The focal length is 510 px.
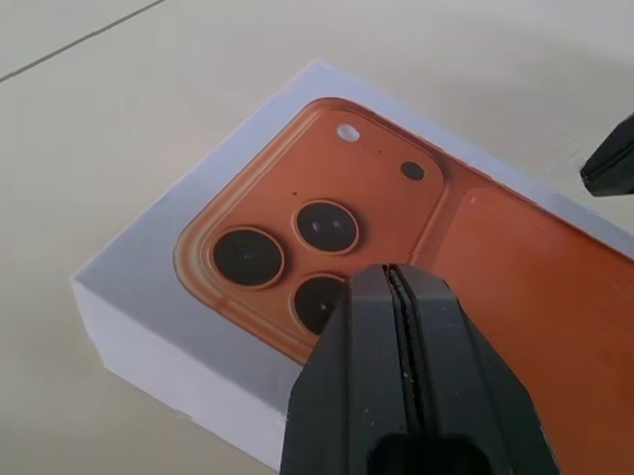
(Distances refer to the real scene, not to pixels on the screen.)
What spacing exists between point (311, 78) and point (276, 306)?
0.242 feet

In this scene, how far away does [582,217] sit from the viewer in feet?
0.441

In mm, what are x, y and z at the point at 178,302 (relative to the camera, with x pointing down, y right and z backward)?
(13, -27, -99)

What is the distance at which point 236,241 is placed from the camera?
0.108 metres

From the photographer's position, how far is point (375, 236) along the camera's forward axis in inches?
4.62

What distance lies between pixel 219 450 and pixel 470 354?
0.250ft

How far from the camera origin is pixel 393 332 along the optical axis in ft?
0.229

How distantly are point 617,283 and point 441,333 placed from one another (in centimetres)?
8.2

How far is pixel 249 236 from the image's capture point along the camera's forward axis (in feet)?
0.357

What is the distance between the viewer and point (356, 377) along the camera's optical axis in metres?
0.063

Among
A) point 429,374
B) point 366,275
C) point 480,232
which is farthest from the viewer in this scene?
point 480,232

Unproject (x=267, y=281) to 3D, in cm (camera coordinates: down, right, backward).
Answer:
(0.9, -1.0, -10.3)

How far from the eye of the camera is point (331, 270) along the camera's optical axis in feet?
0.356

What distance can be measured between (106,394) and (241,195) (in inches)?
2.35

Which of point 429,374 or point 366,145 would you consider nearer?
point 429,374

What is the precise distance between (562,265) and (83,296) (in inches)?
4.34

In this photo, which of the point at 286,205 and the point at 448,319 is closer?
the point at 448,319

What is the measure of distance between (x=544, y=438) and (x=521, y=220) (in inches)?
3.18

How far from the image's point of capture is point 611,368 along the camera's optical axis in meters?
0.110

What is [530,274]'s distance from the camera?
0.396 feet

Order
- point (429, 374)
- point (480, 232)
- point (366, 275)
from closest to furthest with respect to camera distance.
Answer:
point (429, 374)
point (366, 275)
point (480, 232)

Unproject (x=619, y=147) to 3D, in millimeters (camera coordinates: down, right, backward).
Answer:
(-25, 84, -136)

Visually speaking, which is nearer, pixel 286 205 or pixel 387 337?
pixel 387 337
